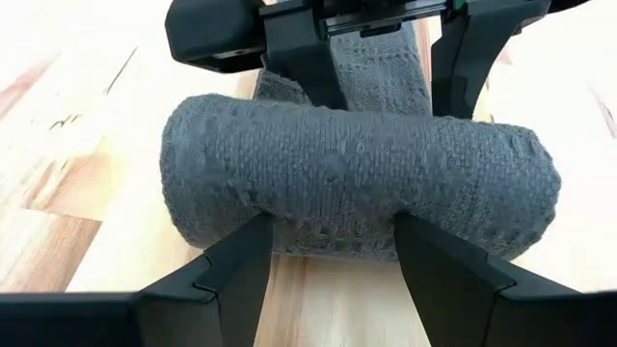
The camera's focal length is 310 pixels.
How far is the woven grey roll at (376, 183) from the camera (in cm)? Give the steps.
Actual size: about 12.9 cm
Opposite edges: (161, 167), (557, 197)
Apparent size = sqrt((557 - 161)^2 + (197 - 167)^2) = 397 px
Depth = focal length * actual size / apparent size = 310 * 12.9 / 397 = 10.1 cm
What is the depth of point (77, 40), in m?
0.223
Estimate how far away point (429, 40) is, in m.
0.257
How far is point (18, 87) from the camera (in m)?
0.195
